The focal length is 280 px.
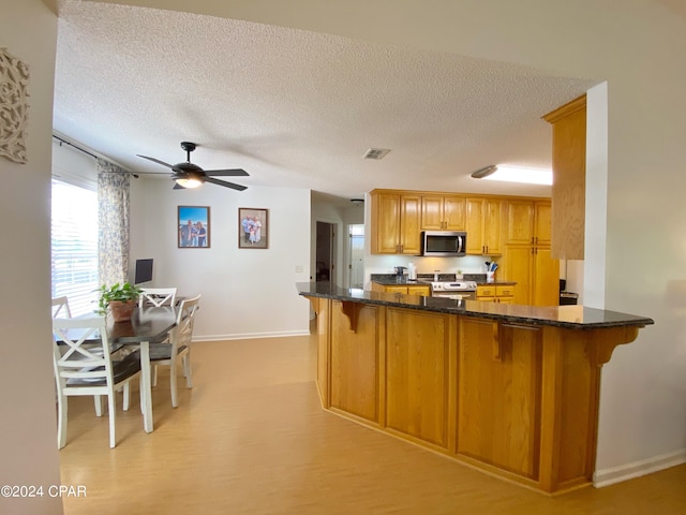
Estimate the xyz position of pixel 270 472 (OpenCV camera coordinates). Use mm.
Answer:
(-448, 1331, 1740)

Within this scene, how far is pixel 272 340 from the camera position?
444cm

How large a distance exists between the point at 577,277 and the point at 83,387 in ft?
21.4

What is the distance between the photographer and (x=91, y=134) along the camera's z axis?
2.55 meters

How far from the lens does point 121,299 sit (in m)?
2.45

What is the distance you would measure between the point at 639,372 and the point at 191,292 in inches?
193

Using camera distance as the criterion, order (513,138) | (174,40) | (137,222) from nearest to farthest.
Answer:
(174,40), (513,138), (137,222)

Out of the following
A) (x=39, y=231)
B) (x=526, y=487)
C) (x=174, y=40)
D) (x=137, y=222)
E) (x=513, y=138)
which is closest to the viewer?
(x=39, y=231)

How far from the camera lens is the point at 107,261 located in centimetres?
330

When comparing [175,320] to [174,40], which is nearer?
[174,40]

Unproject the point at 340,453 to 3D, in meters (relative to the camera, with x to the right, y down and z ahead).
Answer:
(-0.02, 1.34, 1.92)

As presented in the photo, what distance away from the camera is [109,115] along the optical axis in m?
2.14

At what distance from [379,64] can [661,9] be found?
5.99 ft

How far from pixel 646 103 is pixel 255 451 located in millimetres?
3300

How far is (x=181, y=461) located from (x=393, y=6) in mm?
2878

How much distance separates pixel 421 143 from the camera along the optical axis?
253 cm

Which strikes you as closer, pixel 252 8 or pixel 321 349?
pixel 252 8

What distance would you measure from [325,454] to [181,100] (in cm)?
257

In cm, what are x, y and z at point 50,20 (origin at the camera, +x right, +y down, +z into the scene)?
(-123, -100, 119)

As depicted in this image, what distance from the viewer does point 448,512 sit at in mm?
1479

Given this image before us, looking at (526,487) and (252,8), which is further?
(526,487)

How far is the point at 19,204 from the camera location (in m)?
1.04

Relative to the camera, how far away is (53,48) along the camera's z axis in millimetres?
1189
